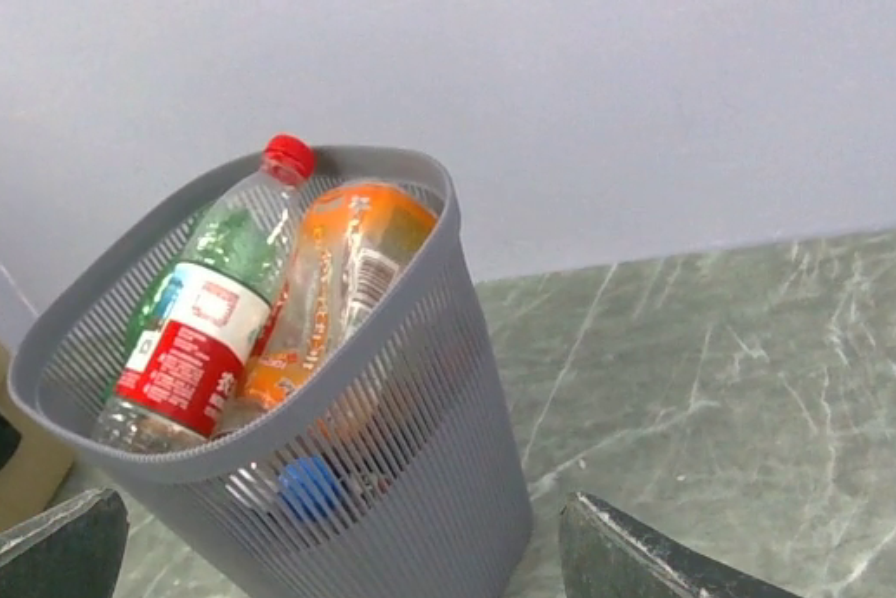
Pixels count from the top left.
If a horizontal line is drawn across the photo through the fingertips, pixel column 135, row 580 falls below it.
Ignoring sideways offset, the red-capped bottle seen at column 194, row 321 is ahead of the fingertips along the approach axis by 237 mm.
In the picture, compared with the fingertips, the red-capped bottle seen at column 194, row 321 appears higher.
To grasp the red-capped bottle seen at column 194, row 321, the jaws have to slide left.
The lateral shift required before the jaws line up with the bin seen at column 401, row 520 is 24 mm right.
